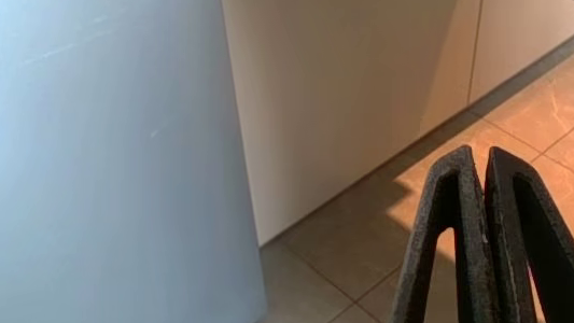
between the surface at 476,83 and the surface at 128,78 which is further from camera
The surface at 476,83.

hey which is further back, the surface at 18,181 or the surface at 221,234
The surface at 221,234.

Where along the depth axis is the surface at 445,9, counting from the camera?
1195 millimeters.

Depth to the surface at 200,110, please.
877 millimeters.

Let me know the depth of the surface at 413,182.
1351 millimeters.

